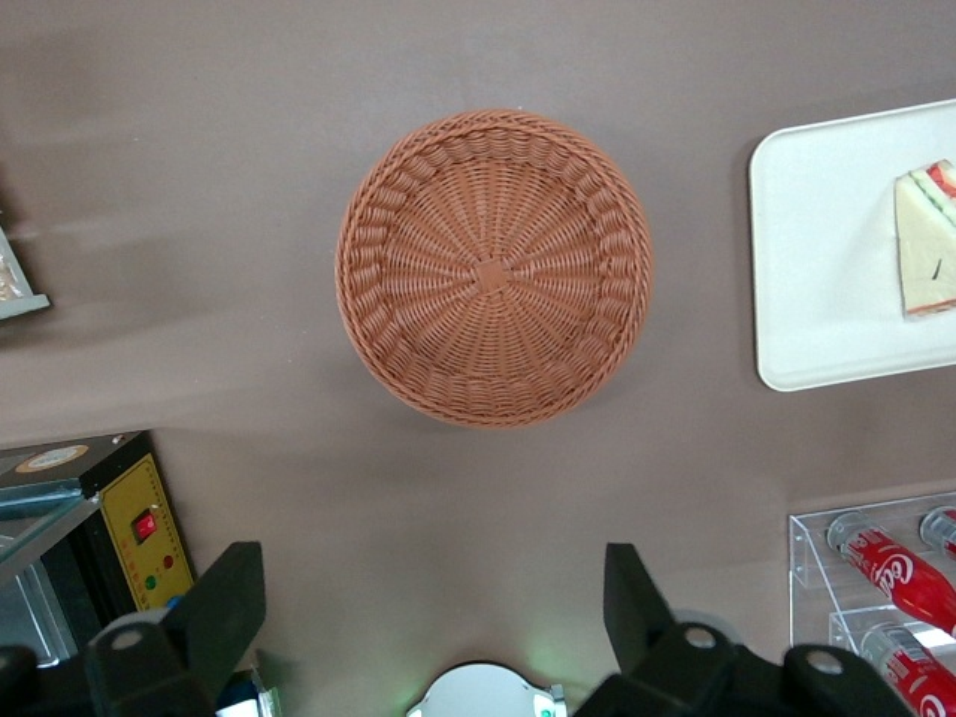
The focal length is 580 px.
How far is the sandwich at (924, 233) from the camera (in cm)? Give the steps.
True span ~ 14.8 cm
Edges: (924, 169), (924, 315)
Apparent span = 315 - 169 = 146 px
Depth = focal length * true span / apparent span = 580 * 14.8 / 146 = 58.8 cm
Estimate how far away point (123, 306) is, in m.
0.59
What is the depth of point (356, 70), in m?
0.54
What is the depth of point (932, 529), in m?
0.65
